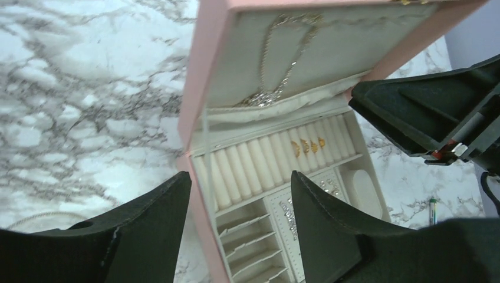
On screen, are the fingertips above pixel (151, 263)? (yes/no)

yes

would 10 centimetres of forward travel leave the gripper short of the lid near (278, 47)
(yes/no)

no

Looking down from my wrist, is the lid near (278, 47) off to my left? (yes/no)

no

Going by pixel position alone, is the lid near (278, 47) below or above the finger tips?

above

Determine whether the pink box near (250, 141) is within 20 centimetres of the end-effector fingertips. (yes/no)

yes

